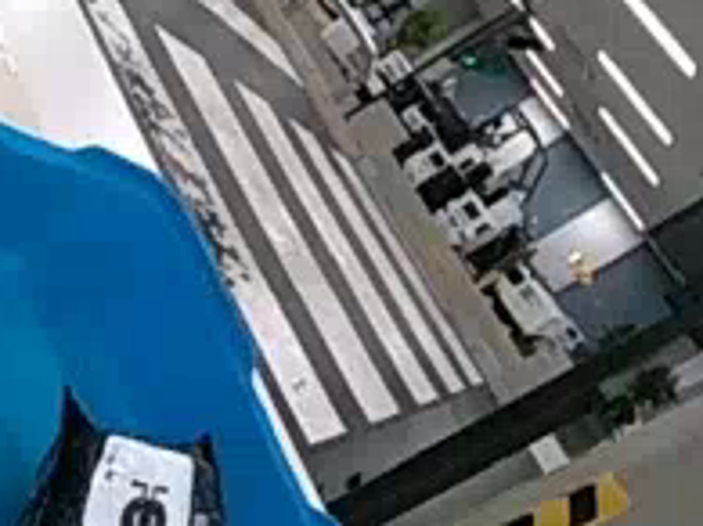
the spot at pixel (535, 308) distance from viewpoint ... 946.9 cm.
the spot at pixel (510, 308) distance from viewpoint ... 939.9 cm.
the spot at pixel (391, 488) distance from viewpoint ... 166.6 cm.
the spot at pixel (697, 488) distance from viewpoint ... 219.3 cm.
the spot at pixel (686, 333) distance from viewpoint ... 153.2 cm.
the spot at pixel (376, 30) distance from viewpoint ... 827.2 cm.
